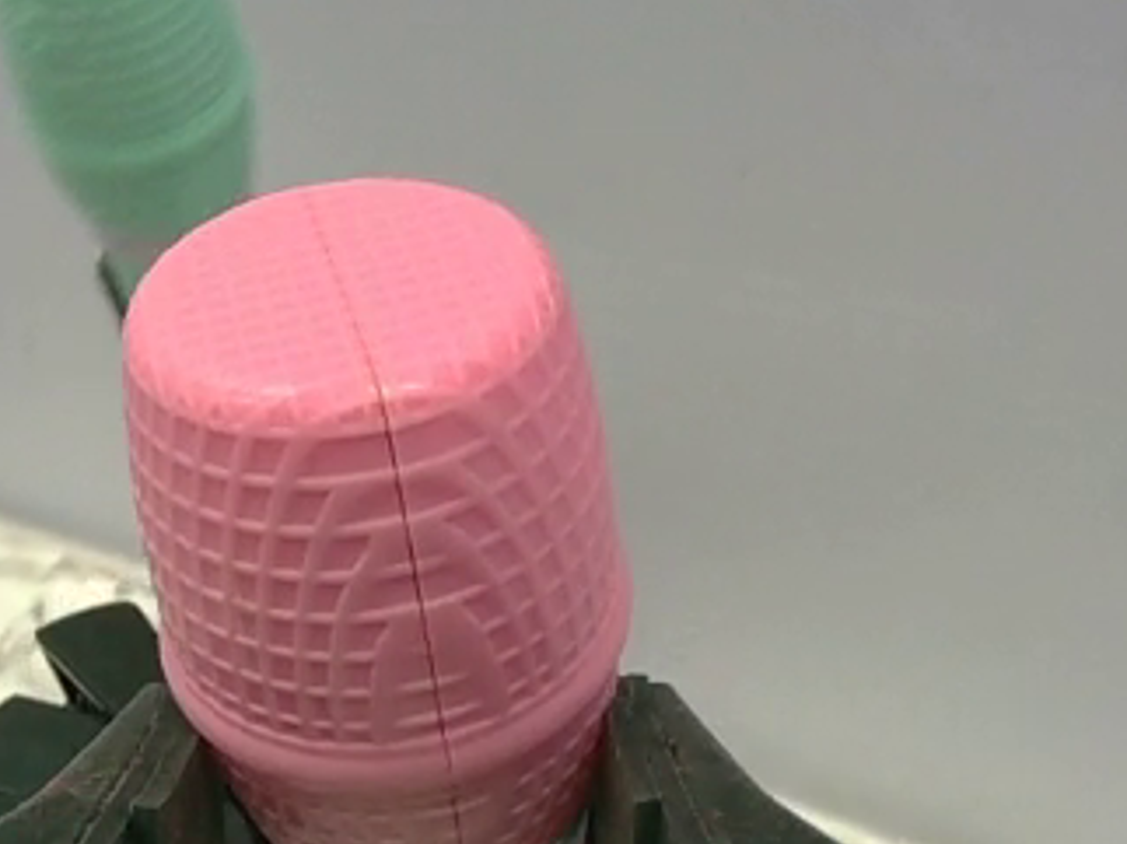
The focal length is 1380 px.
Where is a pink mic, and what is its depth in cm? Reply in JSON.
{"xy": [369, 432], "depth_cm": 10.2}
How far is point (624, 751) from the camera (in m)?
0.12
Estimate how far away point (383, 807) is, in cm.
12.2
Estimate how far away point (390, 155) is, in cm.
42.6
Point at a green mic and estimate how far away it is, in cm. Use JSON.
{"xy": [110, 12], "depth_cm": 23.2}
